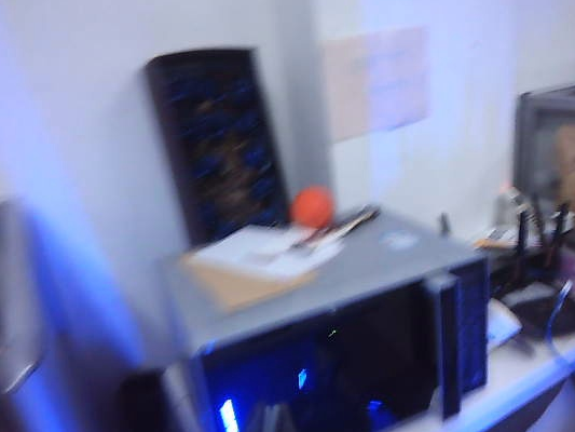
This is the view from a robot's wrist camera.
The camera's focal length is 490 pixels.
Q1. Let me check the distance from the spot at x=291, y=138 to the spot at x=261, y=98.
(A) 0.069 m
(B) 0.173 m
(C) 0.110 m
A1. (B) 0.173 m

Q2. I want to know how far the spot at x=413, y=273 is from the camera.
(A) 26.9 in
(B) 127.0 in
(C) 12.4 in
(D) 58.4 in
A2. (A) 26.9 in

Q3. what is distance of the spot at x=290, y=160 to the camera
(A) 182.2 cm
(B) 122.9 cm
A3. (B) 122.9 cm

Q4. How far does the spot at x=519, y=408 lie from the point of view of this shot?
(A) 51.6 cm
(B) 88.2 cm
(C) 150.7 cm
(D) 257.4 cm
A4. (B) 88.2 cm

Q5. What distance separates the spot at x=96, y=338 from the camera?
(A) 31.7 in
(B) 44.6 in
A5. (B) 44.6 in

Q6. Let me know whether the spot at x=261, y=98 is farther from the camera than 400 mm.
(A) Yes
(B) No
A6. (A) Yes

